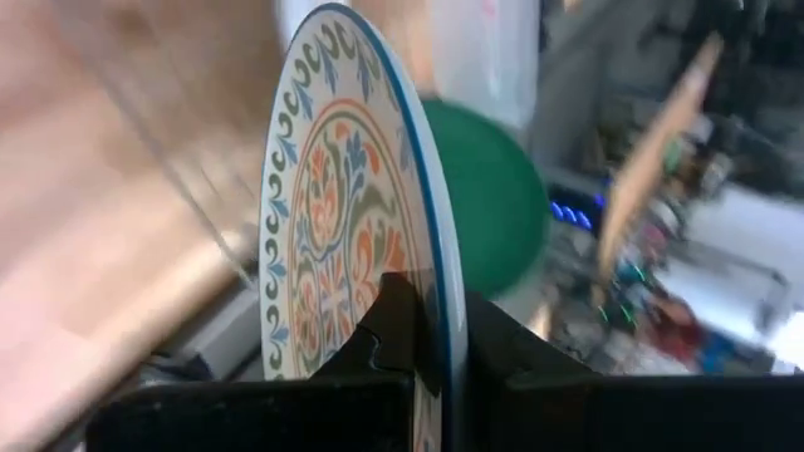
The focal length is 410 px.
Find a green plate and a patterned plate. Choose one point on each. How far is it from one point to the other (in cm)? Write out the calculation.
Green plate: at (498, 196), depth ≈ 42.3 cm
Patterned plate: at (353, 226), depth ≈ 14.8 cm
Gap in the image plane ≈ 12.1 cm
Depth gap = 42.3 − 14.8 = 27.5 cm
Total distance = √(gap in the image plane² + depth gap²) = √(12.1² + 27.5²) = 30.0 cm
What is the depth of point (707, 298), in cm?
365.3
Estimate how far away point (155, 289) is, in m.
0.379
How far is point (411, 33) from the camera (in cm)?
50.6
